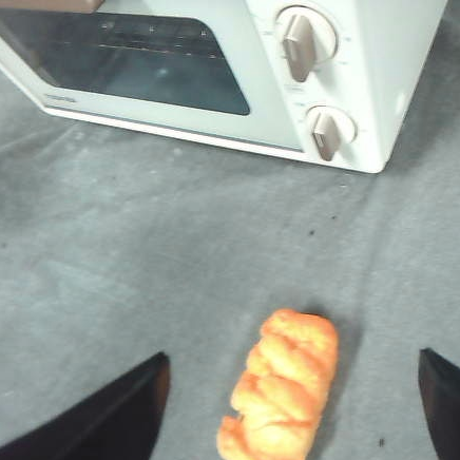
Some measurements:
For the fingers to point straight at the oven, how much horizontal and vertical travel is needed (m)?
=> 0.019 left / 0.068 up
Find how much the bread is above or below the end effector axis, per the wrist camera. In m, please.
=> 0.115 down
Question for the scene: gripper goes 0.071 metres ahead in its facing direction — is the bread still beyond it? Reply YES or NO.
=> YES
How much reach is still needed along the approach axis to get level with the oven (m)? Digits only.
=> 0.229
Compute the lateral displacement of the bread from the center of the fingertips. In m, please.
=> 0.009 left
